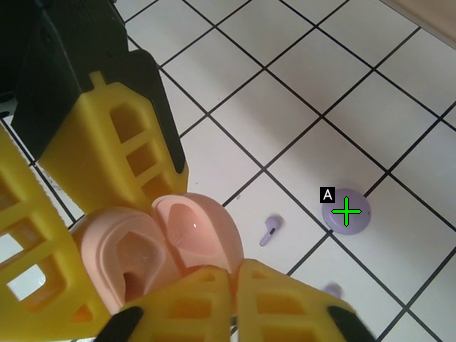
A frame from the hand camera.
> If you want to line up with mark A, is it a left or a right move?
right
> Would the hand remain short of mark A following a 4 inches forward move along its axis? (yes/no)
yes
